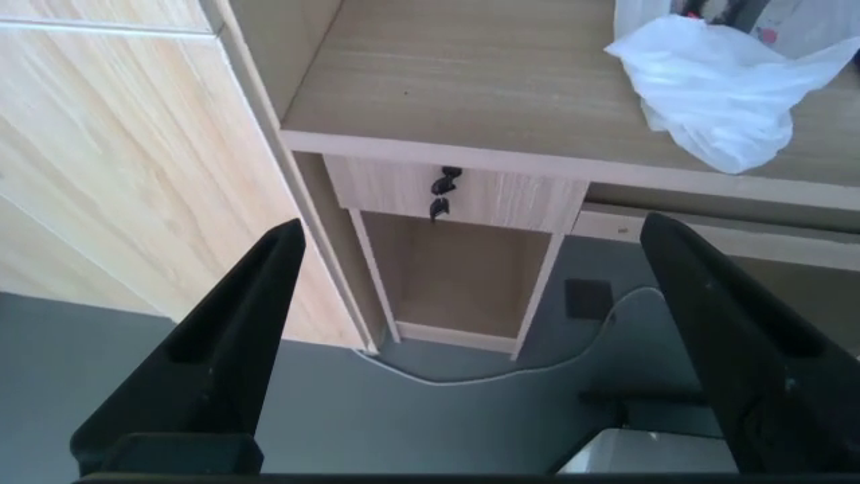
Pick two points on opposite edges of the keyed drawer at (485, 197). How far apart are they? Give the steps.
Real size: about 28.0 cm
Edge pixels: (332, 180), (579, 208)
Size in the image = sqrt((579 - 332)^2 + (208 - 180)^2) = 249 px
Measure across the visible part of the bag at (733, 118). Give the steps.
Real size: about 12.3 cm
Edge pixels: (733, 28), (733, 172)
Size in the image = 172 - 28 = 144 px
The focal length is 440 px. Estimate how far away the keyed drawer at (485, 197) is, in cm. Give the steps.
Depth = focal length * real size / size in the image = 440 * 28.0 / 249 = 49.5 cm
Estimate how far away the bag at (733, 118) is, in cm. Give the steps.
Depth = focal length * real size / size in the image = 440 * 12.3 / 144 = 37.6 cm
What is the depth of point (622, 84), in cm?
45.2
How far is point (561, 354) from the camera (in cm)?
99.5
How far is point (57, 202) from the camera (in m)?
0.589
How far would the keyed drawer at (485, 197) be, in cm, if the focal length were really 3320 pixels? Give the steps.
Depth = focal length * real size / size in the image = 3320 * 28.0 / 249 = 373.3 cm
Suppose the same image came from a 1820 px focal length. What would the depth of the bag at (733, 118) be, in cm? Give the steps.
Depth = focal length * real size / size in the image = 1820 * 12.3 / 144 = 155.5 cm
